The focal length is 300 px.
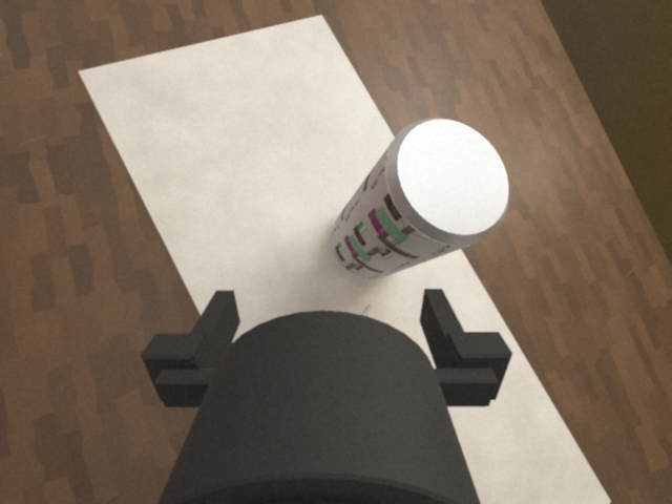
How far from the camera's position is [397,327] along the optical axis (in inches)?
9.72

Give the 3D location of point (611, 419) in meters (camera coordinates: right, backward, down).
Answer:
(0.250, -0.276, 0.152)

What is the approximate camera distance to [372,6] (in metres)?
0.318

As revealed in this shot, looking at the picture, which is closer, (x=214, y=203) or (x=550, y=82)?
(x=214, y=203)

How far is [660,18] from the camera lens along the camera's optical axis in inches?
16.34

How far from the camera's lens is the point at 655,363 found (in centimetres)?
30.2

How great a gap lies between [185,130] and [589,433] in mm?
428

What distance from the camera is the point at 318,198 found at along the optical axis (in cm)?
25.6

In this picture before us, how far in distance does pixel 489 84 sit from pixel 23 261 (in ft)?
1.440

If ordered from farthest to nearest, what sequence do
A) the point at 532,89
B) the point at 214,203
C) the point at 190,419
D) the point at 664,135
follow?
the point at 664,135, the point at 532,89, the point at 214,203, the point at 190,419

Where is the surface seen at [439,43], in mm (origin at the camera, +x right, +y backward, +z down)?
(112, -329, -225)

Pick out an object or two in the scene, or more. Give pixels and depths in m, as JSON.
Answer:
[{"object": "can", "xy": [422, 200], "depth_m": 0.135}]

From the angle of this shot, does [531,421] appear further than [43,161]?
Yes

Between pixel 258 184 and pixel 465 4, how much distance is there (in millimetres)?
332

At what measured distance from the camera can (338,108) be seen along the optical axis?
0.280m

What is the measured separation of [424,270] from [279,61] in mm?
229

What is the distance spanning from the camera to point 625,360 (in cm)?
29.4

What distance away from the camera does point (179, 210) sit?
22.7 cm
